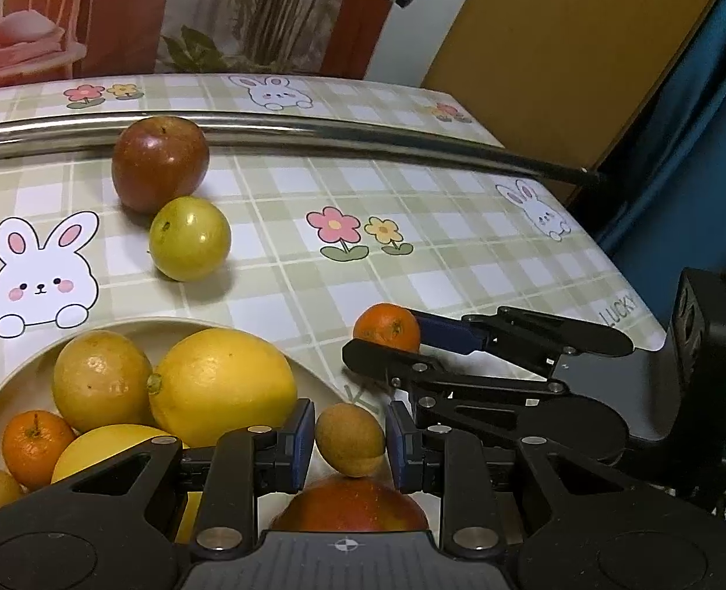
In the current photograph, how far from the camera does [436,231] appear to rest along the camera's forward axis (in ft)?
1.20

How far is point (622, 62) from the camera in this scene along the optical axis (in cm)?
48.9

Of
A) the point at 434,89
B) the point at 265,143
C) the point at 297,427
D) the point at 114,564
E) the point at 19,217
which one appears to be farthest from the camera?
the point at 434,89

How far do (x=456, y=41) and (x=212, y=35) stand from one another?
37.7 cm

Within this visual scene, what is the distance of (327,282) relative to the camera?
0.928 feet

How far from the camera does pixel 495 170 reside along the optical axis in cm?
49.6

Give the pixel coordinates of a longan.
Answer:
(351, 440)

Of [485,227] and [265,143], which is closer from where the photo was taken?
[265,143]

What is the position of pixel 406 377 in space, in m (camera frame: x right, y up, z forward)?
(0.020, -0.037, 0.196)

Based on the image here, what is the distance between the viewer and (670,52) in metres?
0.45

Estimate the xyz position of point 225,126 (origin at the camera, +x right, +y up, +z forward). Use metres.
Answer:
(-0.108, 0.134, 0.316)

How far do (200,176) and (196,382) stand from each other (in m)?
0.16

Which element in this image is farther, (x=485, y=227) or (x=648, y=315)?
(x=648, y=315)

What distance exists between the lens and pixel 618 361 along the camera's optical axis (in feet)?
0.64

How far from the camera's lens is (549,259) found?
0.41m

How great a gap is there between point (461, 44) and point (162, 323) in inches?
24.55

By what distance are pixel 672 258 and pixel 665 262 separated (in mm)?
13

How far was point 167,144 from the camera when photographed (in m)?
0.23
